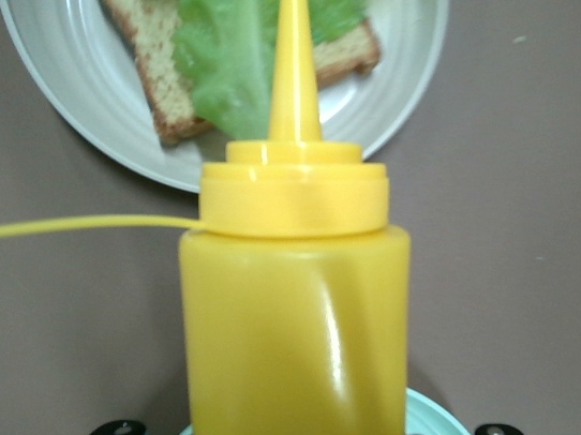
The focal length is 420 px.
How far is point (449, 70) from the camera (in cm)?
23.5
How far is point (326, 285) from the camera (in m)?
0.08
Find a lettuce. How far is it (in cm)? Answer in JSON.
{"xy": [225, 38], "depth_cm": 17.4}
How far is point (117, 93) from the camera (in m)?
0.20
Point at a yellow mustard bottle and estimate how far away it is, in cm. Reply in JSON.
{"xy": [296, 263], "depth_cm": 7.5}
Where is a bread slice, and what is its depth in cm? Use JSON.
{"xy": [146, 21], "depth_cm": 18.4}
